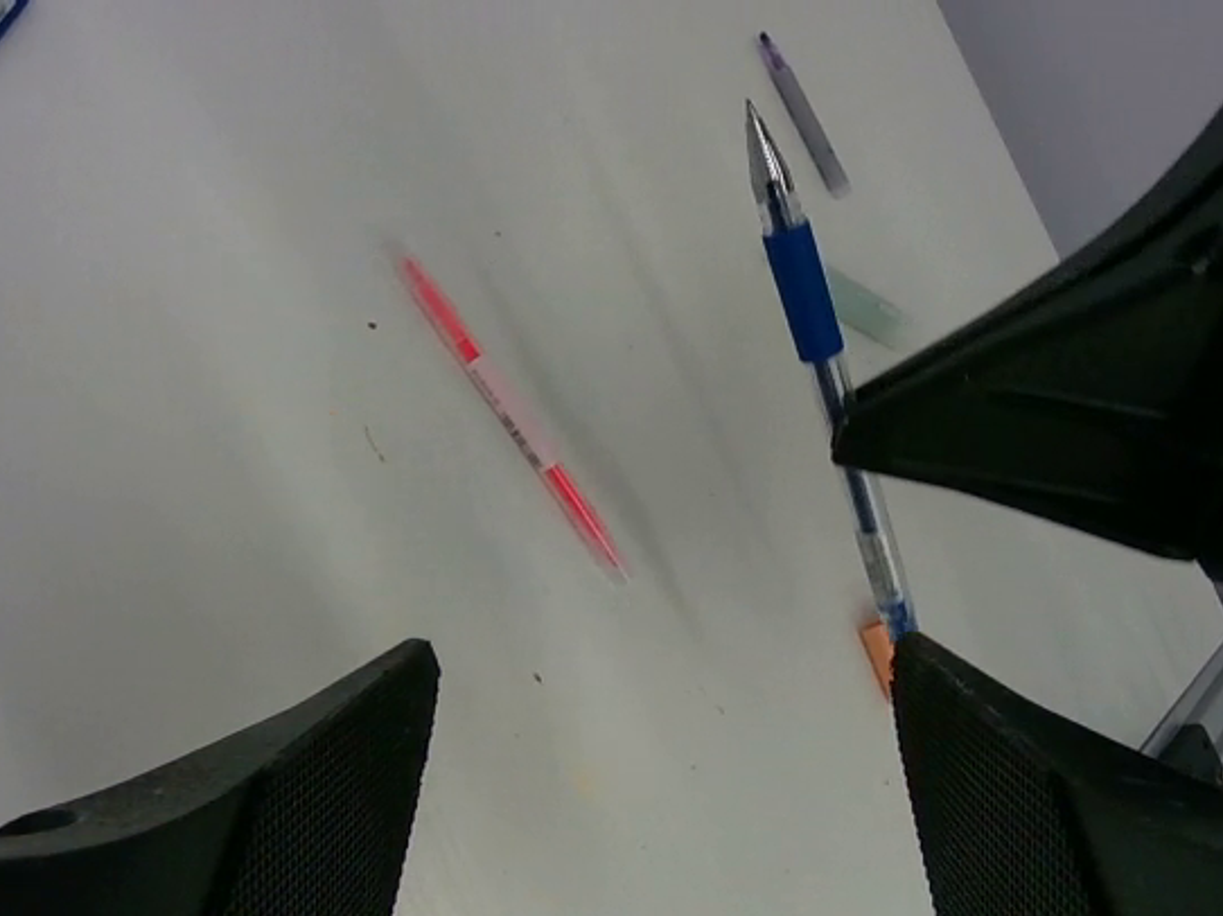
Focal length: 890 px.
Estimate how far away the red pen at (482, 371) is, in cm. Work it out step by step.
Physical size ≈ 14.5 cm
Edges: (402, 259), (626, 575)
Apparent size = √((626 − 402)² + (575 − 259)²) = 387 px
Depth = focal length × physical size / apparent size = 890 × 14.5 / 387 = 33.3 cm
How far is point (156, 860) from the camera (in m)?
0.070
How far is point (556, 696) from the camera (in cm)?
31.4
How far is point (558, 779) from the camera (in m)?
0.305
